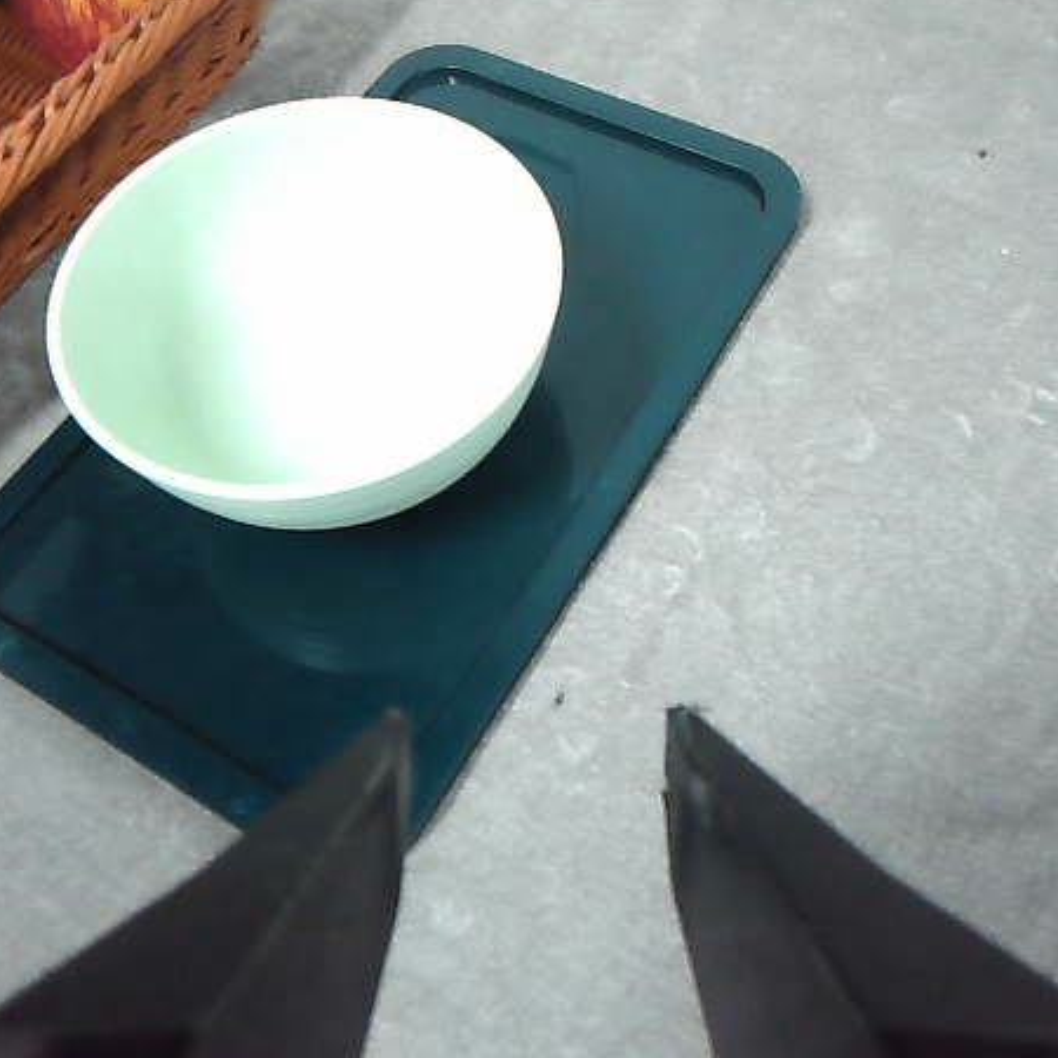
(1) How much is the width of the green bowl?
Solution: 5.1 inches
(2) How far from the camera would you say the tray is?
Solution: 13.5 inches
